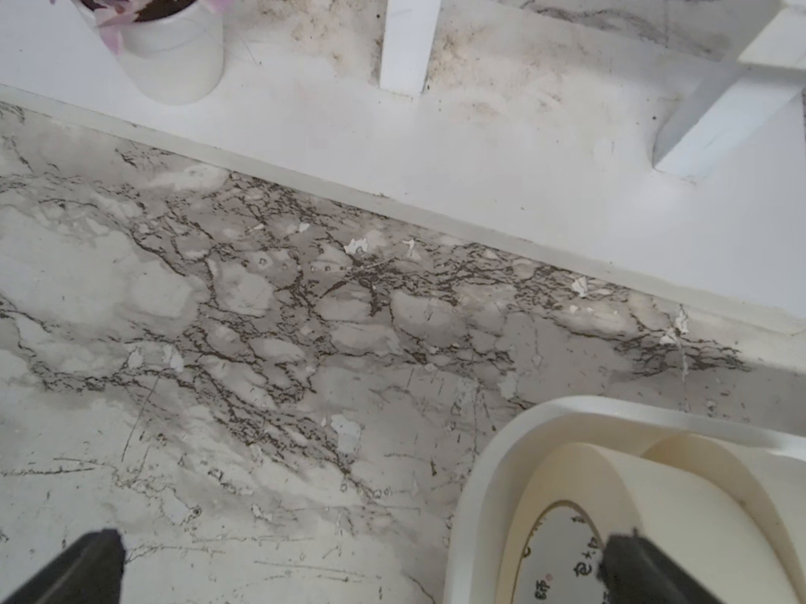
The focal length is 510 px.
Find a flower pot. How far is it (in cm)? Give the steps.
Pixel: (169, 58)
Edge pixels: (126, 73), (223, 42)
Size in pixels = √((223 - 126)² + (73 - 42)²) = 102 px
Physical size ≈ 4.9 cm
Depth = focal length · physical size / size in pixels = 510 · 4.9 / 102 = 24.5 cm
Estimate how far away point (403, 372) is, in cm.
24.8
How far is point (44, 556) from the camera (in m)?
0.211
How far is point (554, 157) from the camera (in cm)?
27.8
